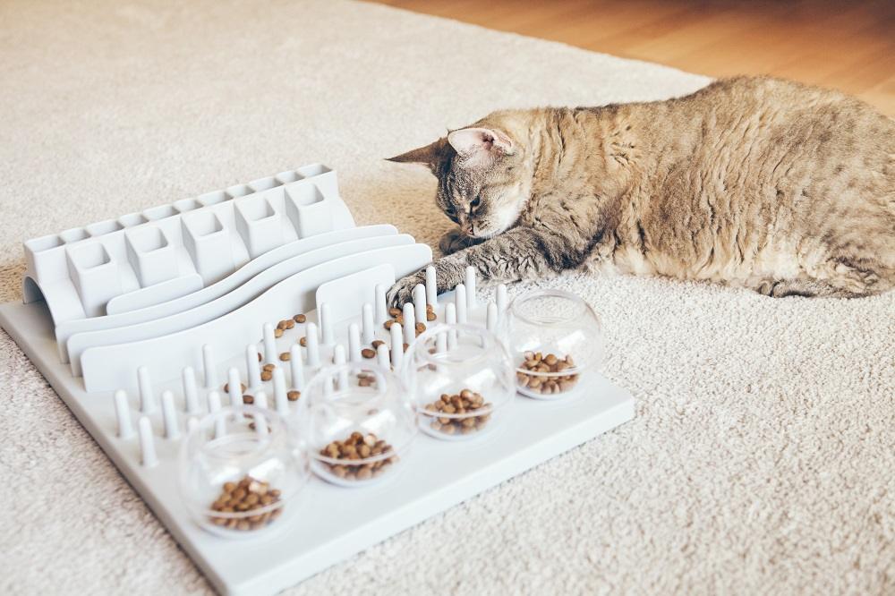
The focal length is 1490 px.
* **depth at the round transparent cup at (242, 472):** 90.5 centimetres
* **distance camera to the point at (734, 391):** 103.1 centimetres
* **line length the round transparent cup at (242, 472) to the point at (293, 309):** 19.9 centimetres
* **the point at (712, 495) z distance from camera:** 94.3 centimetres
